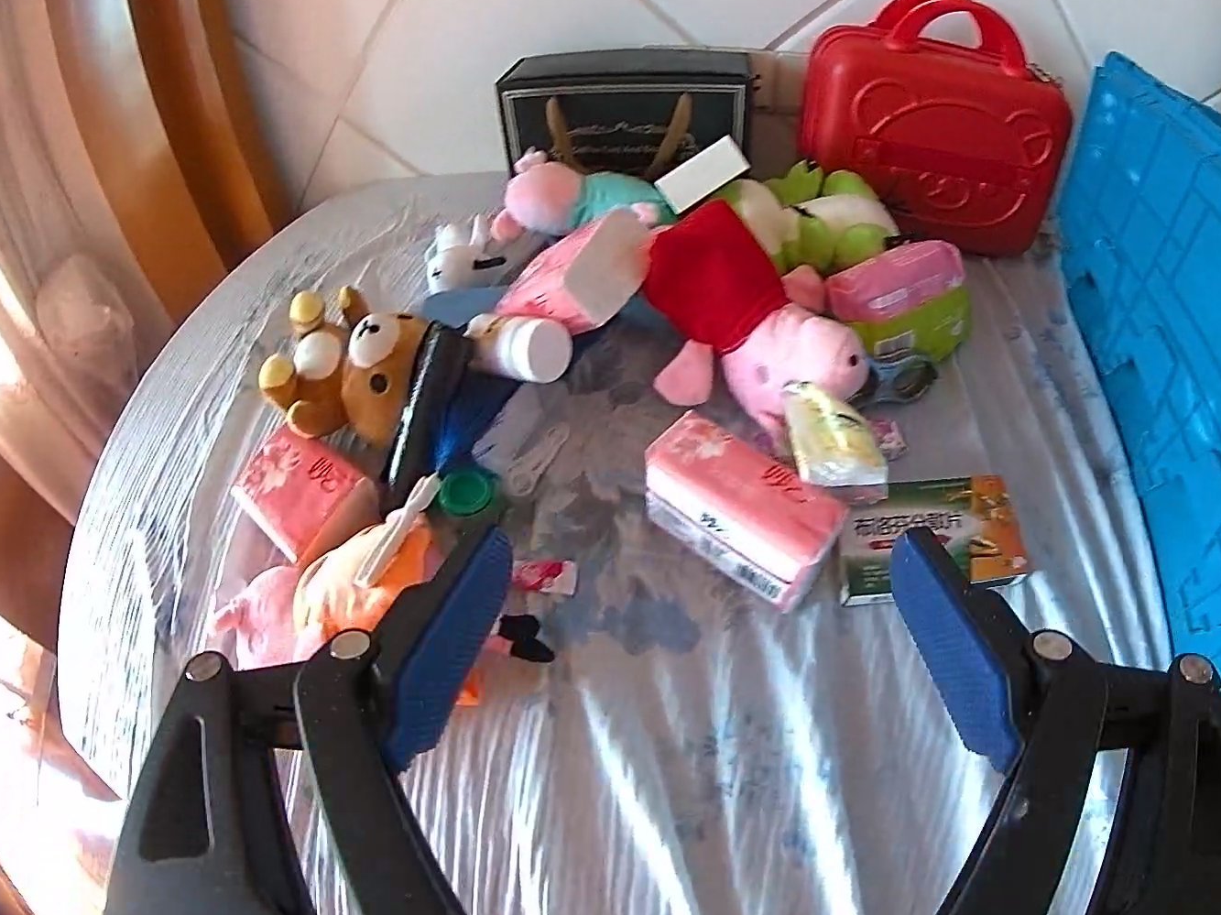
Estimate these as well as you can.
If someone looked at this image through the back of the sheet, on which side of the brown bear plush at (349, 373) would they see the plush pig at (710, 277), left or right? left
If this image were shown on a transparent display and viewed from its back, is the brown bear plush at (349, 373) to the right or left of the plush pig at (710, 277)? right
